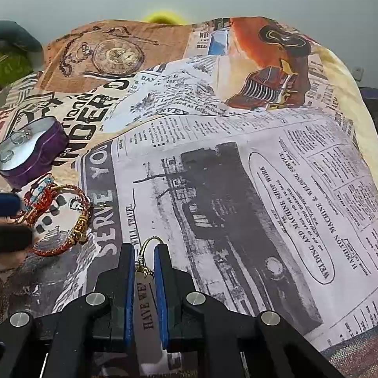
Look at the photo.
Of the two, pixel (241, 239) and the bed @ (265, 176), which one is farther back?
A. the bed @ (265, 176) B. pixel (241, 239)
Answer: A
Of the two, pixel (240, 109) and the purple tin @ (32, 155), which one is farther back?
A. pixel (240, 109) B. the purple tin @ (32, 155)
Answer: A
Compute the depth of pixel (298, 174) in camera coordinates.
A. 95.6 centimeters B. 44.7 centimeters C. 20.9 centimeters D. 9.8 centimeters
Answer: C
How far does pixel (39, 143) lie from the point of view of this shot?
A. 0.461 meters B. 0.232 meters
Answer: B
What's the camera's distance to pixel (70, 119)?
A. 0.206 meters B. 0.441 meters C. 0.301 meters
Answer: C
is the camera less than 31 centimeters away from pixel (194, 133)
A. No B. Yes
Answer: B
